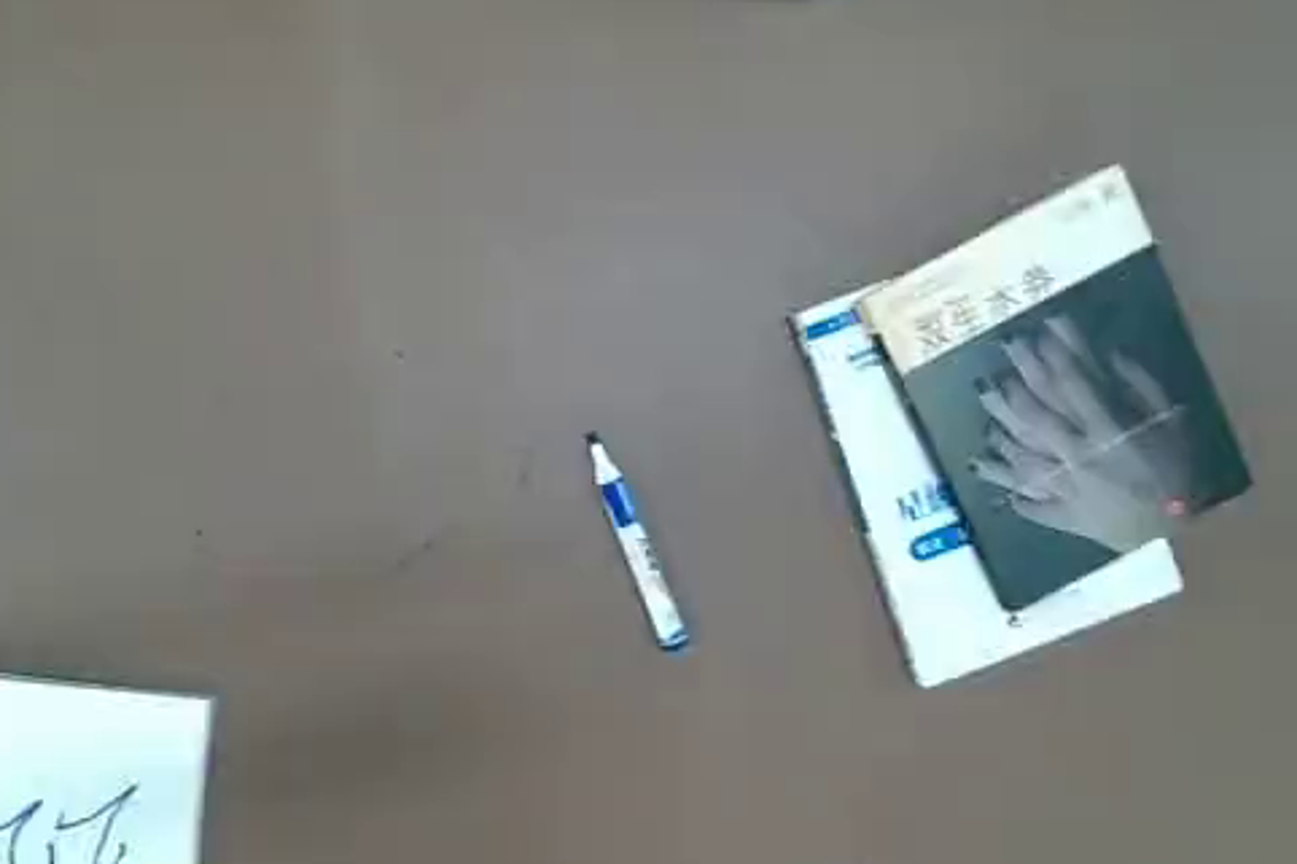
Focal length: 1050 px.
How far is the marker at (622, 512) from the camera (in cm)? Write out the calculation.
True size ≈ 13.7 cm
Edges: (591, 433), (677, 648)
Size in pixels = sqrt((677 - 591)^2 + (648 - 433)^2) = 232 px
Depth = focal length * true size / size in pixels = 1050 * 13.7 / 232 = 62.0 cm
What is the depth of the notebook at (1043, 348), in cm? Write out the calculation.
True size ≈ 20.4 cm
Edges: (989, 232), (1136, 547)
Size in pixels = sqrt((1136 - 989)^2 + (547 - 232)^2) = 348 px
Depth = focal length * true size / size in pixels = 1050 * 20.4 / 348 = 61.6 cm
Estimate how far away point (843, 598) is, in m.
0.631
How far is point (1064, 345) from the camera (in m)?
0.594
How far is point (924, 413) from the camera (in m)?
0.598
